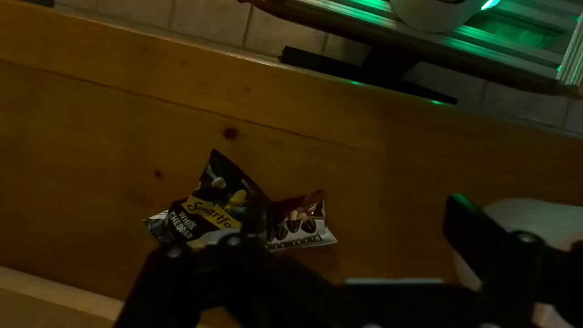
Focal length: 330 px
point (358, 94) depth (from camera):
44.2 centimetres
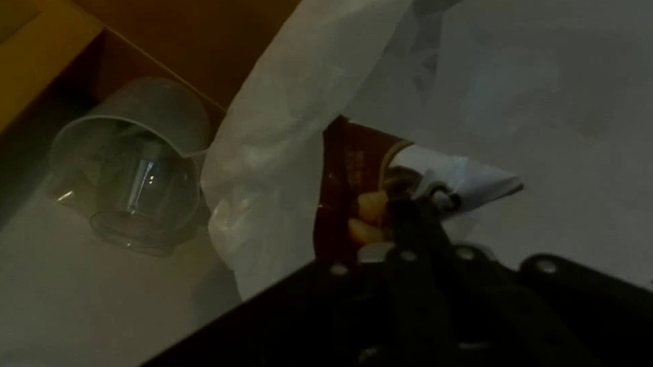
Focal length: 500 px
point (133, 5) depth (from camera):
47.9 centimetres
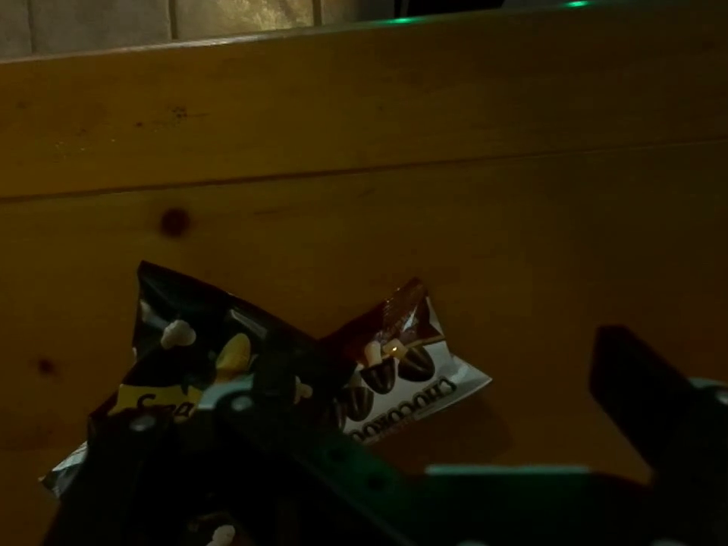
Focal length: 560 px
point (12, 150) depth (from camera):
33.1 centimetres
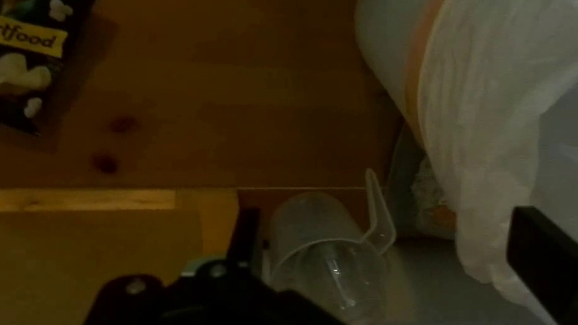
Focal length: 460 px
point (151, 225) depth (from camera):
49.6 centimetres
